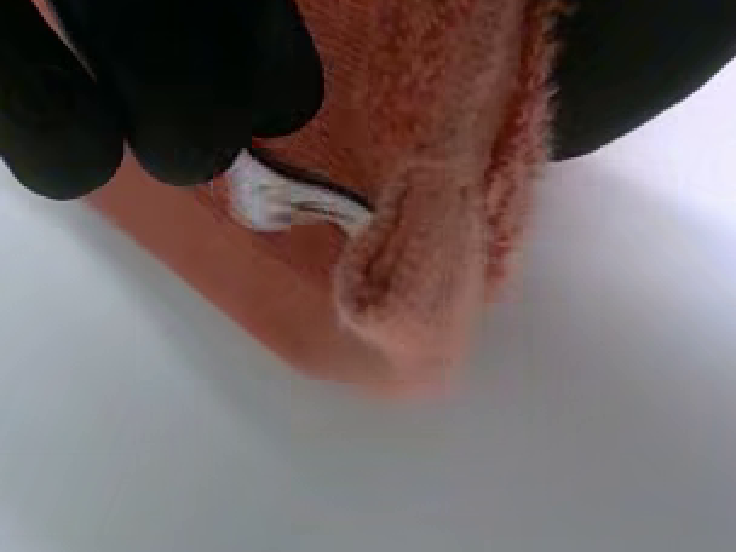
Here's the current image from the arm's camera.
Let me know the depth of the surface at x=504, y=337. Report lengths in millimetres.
approx. 210 mm
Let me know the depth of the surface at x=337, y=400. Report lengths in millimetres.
approx. 209 mm
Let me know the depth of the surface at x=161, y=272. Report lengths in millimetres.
approx. 218 mm
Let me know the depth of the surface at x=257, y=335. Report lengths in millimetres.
approx. 213 mm
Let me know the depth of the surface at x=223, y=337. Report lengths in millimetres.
approx. 213 mm
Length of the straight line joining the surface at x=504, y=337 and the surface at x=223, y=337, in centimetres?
approx. 6.2 cm
